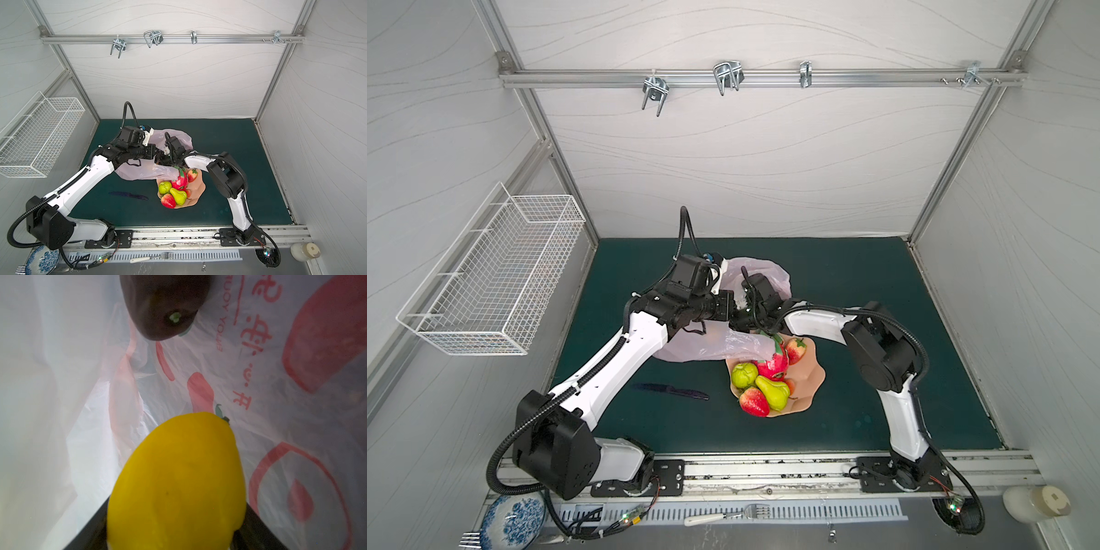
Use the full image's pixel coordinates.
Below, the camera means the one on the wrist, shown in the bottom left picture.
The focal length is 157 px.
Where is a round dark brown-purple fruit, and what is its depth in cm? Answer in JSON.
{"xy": [161, 302], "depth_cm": 8.3}
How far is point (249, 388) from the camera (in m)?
0.104
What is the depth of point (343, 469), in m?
0.079
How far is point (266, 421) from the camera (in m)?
0.106
